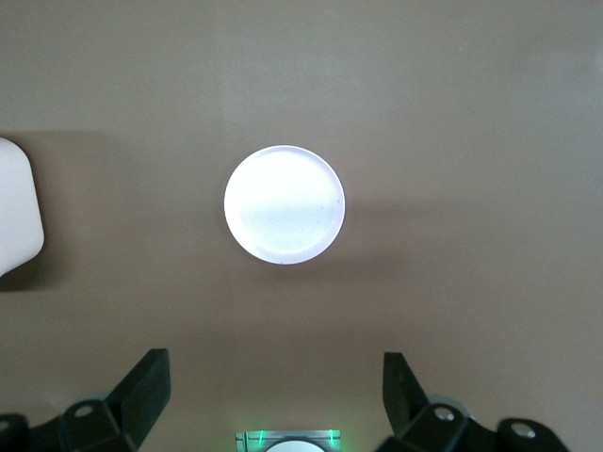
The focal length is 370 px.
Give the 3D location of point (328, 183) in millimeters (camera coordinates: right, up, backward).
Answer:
(38, 69, -562)

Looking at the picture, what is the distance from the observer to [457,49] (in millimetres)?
522

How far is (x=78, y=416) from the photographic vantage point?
0.10 metres

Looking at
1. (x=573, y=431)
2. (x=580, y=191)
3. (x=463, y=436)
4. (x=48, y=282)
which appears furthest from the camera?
(x=573, y=431)

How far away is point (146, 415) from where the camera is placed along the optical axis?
129 millimetres

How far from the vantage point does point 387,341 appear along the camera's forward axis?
63.2 cm

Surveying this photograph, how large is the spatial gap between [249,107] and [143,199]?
0.726 feet

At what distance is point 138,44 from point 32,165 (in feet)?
0.83

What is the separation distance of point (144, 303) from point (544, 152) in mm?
689

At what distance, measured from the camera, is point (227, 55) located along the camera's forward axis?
0.53 meters

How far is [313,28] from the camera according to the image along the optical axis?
518 millimetres

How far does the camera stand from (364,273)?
0.60m

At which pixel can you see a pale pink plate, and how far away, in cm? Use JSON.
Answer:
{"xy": [285, 203], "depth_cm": 57.4}

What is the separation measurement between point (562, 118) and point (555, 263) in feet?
0.76

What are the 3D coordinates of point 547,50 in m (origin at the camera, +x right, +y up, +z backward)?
(0.352, 0.256, -0.521)

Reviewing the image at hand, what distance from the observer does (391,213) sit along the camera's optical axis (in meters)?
0.58

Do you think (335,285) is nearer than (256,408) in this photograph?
Yes

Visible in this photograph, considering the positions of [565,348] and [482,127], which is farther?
[565,348]
